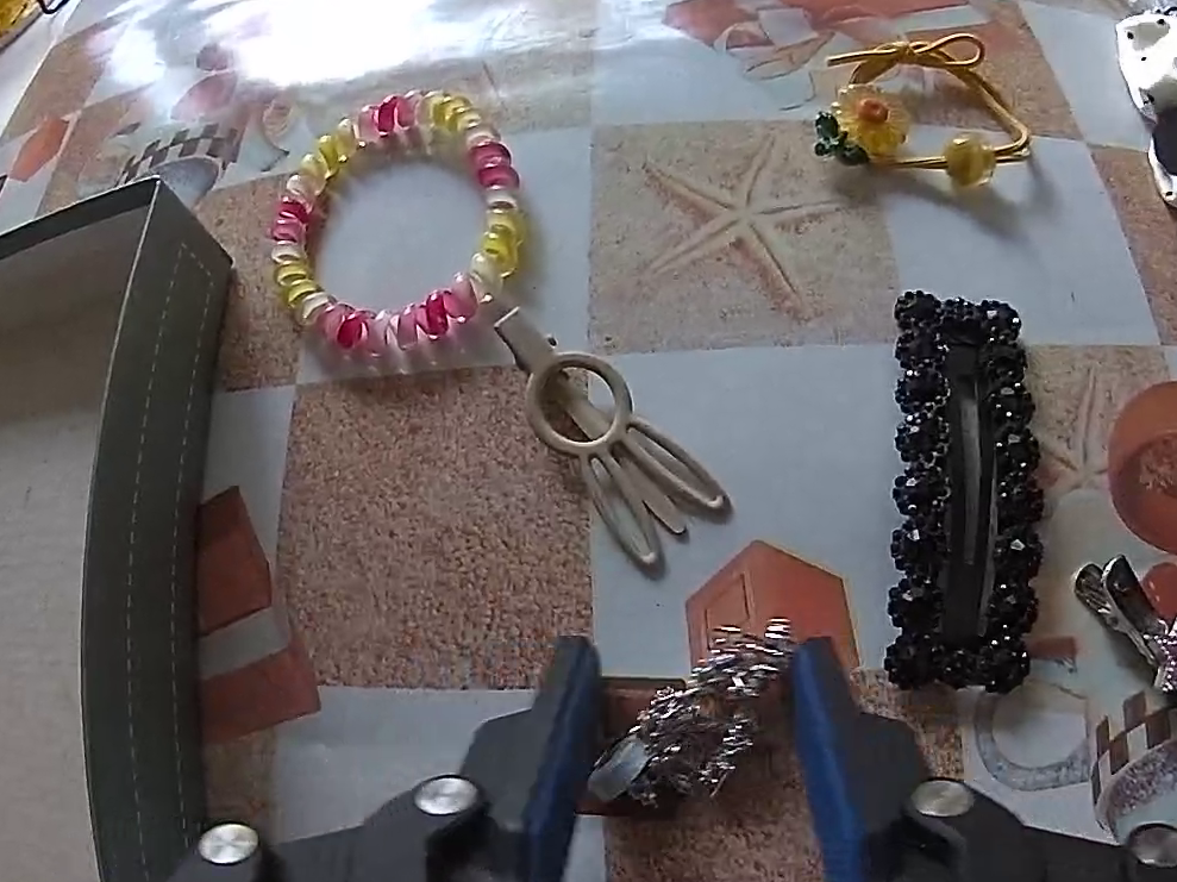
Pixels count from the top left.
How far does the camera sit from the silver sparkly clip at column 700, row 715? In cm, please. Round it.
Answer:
12 centimeters
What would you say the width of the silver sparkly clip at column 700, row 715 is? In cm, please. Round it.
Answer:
2 centimeters
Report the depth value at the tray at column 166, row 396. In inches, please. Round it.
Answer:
5 inches
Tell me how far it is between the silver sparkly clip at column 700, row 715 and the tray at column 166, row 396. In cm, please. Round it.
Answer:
12 centimeters
